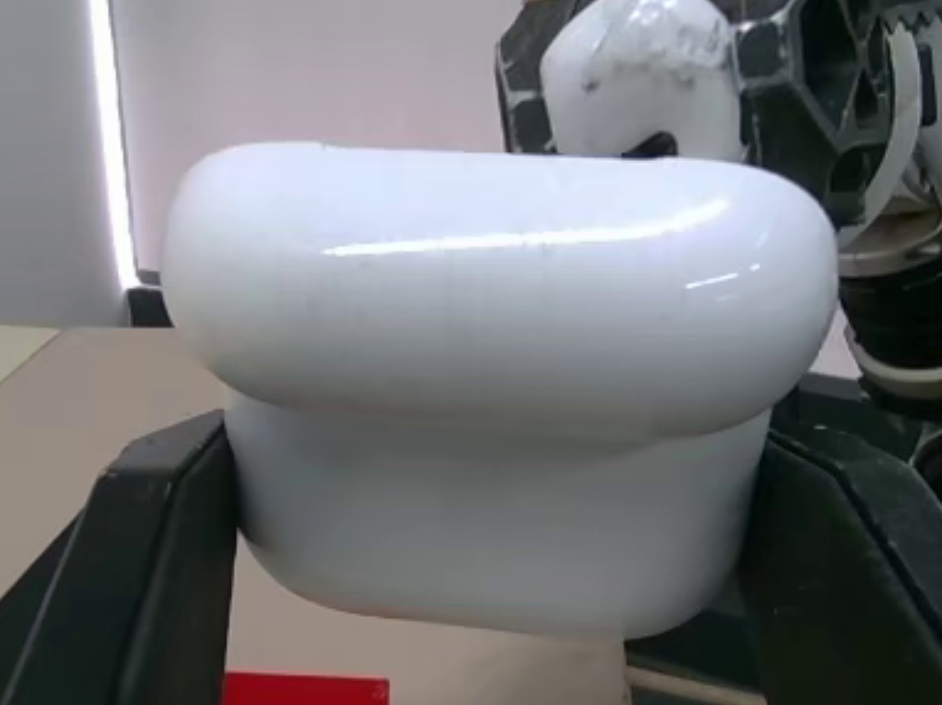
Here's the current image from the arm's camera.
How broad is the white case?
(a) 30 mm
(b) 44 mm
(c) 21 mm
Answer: (b) 44 mm
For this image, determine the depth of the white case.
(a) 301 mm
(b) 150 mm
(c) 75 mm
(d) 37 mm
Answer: (c) 75 mm
